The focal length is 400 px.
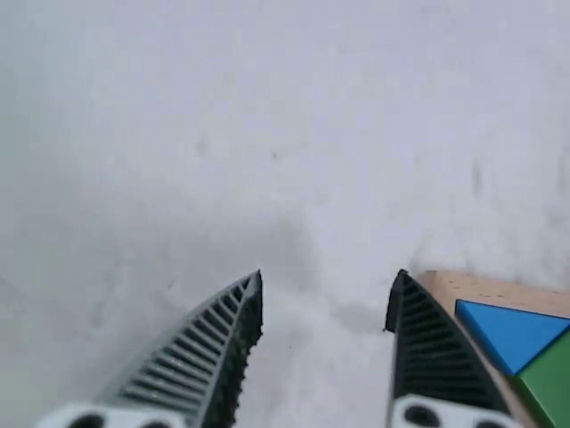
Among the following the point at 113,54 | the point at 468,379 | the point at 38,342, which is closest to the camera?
the point at 468,379

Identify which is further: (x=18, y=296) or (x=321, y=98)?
(x=321, y=98)

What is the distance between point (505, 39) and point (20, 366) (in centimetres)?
23.8

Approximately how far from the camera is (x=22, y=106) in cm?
15.7

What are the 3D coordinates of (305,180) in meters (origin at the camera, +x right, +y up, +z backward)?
(0.008, 0.014, -0.163)

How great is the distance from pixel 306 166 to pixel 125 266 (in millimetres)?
80

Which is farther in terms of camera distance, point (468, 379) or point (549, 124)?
point (549, 124)

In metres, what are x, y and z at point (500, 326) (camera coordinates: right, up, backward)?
(0.080, -0.041, -0.150)

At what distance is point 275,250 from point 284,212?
0.60 inches

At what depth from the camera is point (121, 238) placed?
0.497 feet

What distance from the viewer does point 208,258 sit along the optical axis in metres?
0.153

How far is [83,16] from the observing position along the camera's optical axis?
165 mm

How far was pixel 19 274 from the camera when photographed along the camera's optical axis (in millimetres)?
146

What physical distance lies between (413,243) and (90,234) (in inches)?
4.93

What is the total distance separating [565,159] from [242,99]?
0.143 metres

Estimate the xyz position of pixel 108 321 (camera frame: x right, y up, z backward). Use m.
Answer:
(-0.064, -0.038, -0.146)

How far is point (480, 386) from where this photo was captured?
0.086 metres

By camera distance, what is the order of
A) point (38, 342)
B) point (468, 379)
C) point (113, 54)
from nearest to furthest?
point (468, 379) < point (38, 342) < point (113, 54)

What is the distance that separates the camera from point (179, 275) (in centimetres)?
15.1

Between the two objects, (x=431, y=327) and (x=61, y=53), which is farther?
(x=61, y=53)

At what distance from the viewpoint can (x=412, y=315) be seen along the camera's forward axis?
11.0cm

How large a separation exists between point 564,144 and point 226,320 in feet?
0.550

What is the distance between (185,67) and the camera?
16.6 centimetres
